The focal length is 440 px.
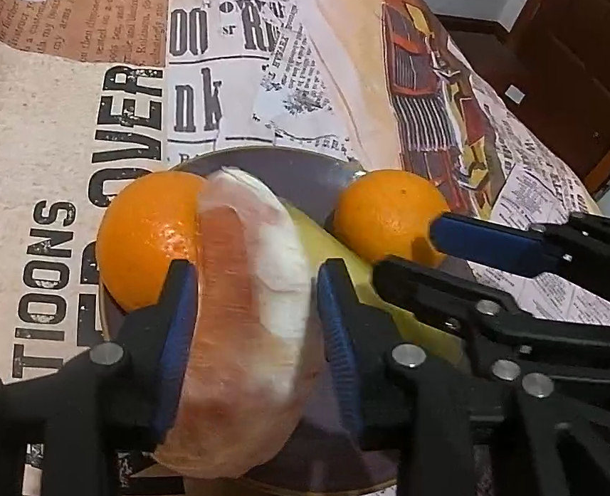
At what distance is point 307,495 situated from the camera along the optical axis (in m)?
0.15

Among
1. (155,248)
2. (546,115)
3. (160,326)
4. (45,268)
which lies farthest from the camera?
(546,115)

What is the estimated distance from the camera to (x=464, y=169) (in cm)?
31.5

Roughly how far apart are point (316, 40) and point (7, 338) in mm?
305

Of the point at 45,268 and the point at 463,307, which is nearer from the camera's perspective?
the point at 463,307

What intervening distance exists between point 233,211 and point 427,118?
9.95 inches

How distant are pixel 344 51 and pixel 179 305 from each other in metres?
0.29

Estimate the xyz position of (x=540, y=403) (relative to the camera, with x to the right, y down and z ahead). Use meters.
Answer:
(0.044, 0.031, 0.071)

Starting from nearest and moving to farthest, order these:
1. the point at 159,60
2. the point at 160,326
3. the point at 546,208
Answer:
the point at 160,326 → the point at 159,60 → the point at 546,208

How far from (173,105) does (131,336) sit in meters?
0.22

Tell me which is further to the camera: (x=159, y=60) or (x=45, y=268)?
(x=159, y=60)

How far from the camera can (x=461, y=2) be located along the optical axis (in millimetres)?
1673

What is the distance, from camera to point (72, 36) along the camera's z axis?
257 mm

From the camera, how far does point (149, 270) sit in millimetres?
147

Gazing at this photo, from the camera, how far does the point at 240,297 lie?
12.2 centimetres

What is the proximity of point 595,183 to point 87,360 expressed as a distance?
1.43m

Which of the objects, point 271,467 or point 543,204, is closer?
point 271,467

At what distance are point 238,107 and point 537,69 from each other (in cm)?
206.6

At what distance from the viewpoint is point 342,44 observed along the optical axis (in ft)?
1.08

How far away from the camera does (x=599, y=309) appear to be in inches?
11.11

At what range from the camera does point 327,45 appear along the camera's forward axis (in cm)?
32.6

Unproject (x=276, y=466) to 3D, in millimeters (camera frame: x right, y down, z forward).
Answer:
(-9, 85, 154)

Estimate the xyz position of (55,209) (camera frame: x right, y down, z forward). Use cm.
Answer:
(-12.8, -1.5, 19.9)
